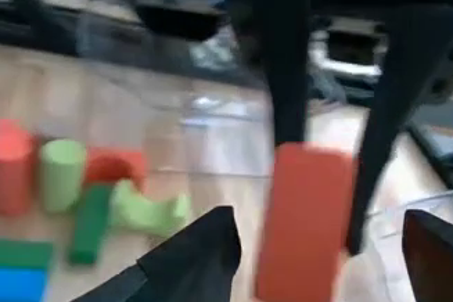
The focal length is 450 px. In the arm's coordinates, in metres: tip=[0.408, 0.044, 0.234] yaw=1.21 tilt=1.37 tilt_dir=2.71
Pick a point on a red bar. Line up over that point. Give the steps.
Red bar: pixel (302, 227)
Going straight down, the gripper lands at: (324, 229)
Gap right in the picture: about -0.005 m
Gap up in the picture: about 0.001 m
Picture right, in the arm's axes = (cos(yaw), sin(yaw)) = (cos(1.21), sin(1.21)) = (0.353, 0.936)
Picture up, in the arm's axes = (-sin(yaw), cos(yaw)) = (-0.936, 0.353)
Move = gap right * picture right + gap up * picture up = -0.005 * (0.353, 0.936) + 0.001 * (-0.936, 0.353) = (-0.003, -0.004) m
Goal = tip + move = (0.408, 0.044) + (-0.003, -0.004) = (0.405, 0.040) m
Distance to move = sqrt((-0.003)^2 + (-0.004)^2) = 0.005 m
Lined up before the move (within 0.02 m)? 0.005 < 0.02, so yes
